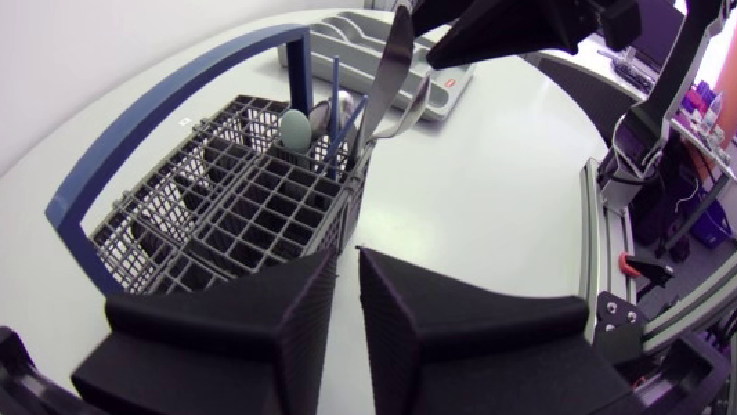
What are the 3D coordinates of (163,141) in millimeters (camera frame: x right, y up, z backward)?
(-303, 91, -386)

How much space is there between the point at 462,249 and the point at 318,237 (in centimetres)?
20.9

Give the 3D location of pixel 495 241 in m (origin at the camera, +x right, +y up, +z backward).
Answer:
(0.155, -0.044, -0.360)

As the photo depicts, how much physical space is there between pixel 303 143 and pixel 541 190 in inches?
14.69

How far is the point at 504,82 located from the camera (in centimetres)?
65.2

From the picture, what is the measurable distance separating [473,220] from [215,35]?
0.755 metres

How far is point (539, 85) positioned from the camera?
2.250 feet

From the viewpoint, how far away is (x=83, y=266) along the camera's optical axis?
0.290 feet

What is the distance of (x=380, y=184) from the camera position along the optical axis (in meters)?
0.392

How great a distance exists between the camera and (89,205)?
8.5 centimetres

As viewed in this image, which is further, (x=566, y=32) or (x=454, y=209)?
(x=454, y=209)

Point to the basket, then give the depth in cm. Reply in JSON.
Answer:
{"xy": [235, 195], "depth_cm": 20.1}

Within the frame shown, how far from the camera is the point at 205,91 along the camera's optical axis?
47.5 centimetres

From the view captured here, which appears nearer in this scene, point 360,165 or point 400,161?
point 360,165

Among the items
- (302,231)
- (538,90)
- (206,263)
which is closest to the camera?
(206,263)

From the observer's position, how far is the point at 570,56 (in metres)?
0.978

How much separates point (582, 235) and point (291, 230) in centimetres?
40.6

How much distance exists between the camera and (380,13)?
864 millimetres
